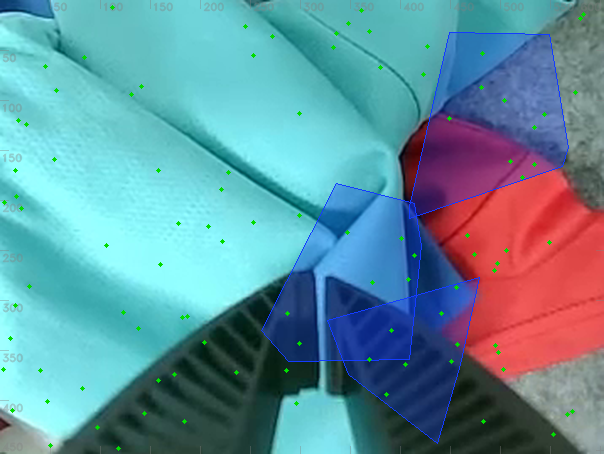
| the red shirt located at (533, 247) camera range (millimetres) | 237 |
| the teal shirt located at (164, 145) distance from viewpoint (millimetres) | 165 |
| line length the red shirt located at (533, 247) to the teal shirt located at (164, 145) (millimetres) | 127 |
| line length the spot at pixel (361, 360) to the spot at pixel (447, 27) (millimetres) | 141 |
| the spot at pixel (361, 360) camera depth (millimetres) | 106 |
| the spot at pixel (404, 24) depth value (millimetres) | 214 |
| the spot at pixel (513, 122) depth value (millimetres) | 251 |
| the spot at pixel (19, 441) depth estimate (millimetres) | 253 |
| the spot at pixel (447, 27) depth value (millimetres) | 219 |
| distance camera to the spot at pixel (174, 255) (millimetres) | 164 |
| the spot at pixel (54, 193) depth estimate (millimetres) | 160 |
